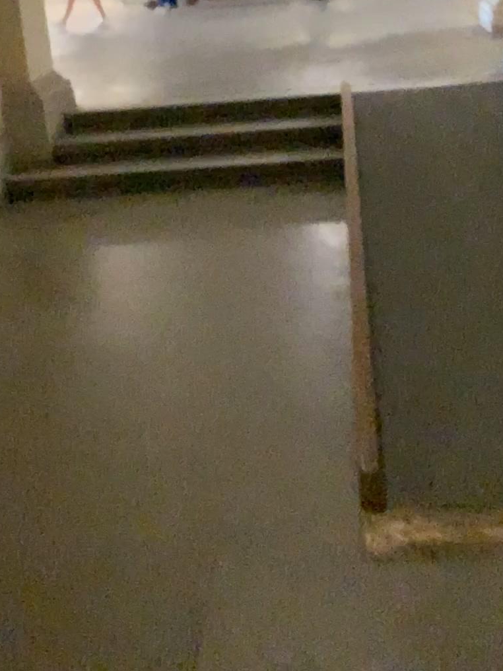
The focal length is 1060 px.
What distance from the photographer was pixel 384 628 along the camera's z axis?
2369 millimetres

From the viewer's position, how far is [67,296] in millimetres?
4560

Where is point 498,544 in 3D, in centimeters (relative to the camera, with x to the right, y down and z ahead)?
(59, 49, 260)

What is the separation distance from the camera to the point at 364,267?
13.2ft

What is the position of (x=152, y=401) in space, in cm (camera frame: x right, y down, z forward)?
(-33, 21, 353)

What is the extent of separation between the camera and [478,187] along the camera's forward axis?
473 cm

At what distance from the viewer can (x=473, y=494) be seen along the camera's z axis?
2.78 metres

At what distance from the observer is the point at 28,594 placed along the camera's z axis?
2596 millimetres

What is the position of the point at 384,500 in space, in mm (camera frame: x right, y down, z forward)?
(341, 417, 2793)

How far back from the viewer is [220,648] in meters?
2.36

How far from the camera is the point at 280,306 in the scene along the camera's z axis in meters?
4.23

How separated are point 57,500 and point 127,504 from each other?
0.21 m

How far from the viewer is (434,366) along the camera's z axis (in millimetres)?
3372
